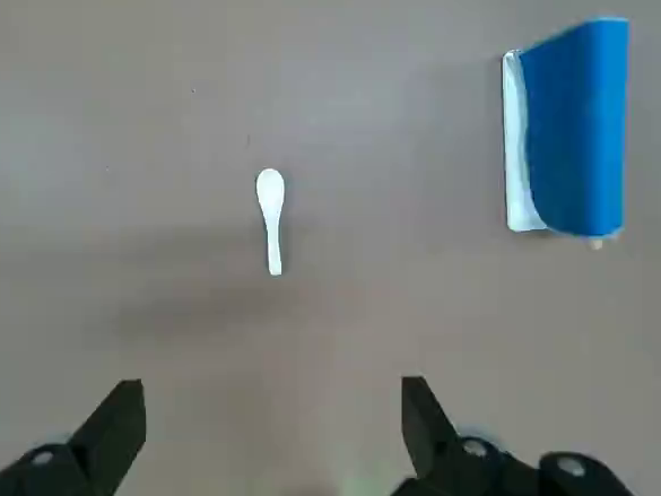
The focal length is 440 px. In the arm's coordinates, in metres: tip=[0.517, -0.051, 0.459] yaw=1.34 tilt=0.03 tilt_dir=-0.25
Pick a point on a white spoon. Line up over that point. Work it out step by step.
White spoon: at (270, 184)
Where the gripper would land: (296, 219)
Error right in the picture: about -0.033 m
Error up in the picture: about 0.049 m
Picture right, in the arm's axes = (cos(yaw), sin(yaw)) = (cos(1.34), sin(1.34)) = (0.229, 0.973)
Picture up, in the arm's axes = (-sin(yaw), cos(yaw)) = (-0.973, 0.229)
Move = error right * picture right + error up * picture up = -0.033 * (0.229, 0.973) + 0.049 * (-0.973, 0.229) = (-0.055, -0.021) m
New position = tip + move = (0.517, -0.051) + (-0.055, -0.021) = (0.462, -0.072) m
Distance to move = sqrt((-0.055)^2 + (-0.021)^2) = 0.059 m
Already lined up (within 0.02 m)? 0.059 >= 0.02, so no
